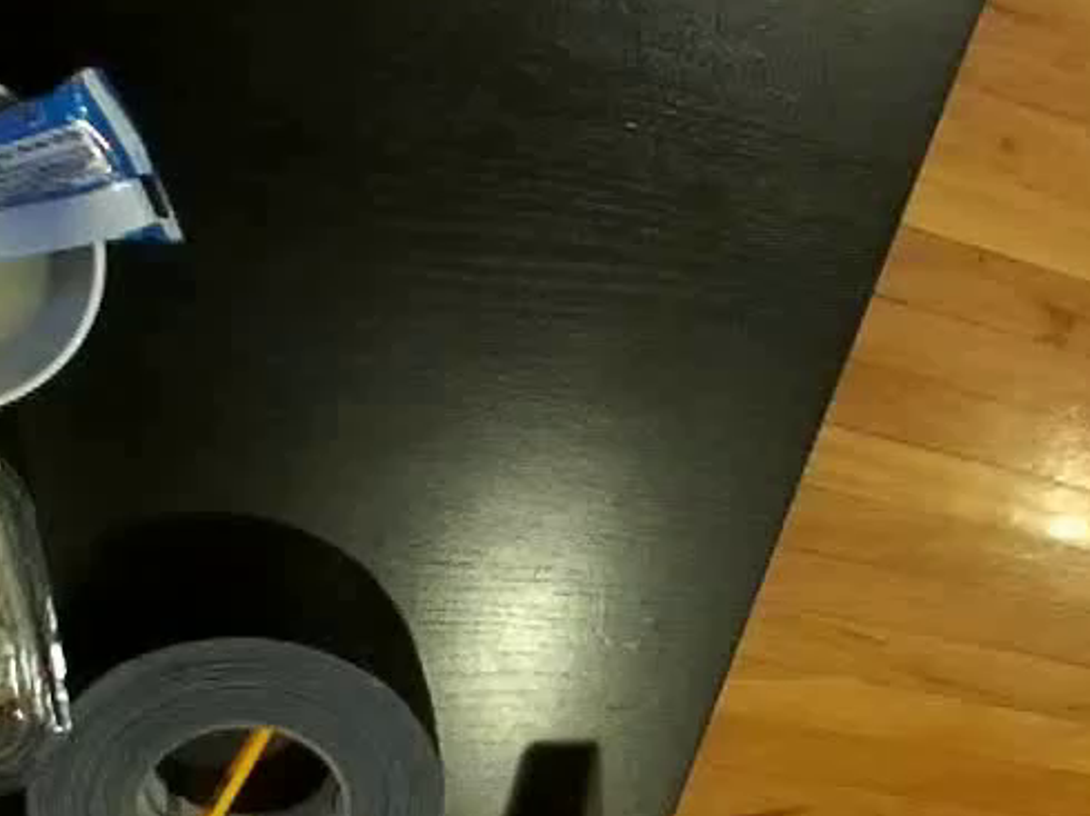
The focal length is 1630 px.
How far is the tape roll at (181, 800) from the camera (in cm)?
60.2
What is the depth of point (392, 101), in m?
0.56
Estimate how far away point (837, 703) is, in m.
1.66
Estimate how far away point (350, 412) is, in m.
0.61
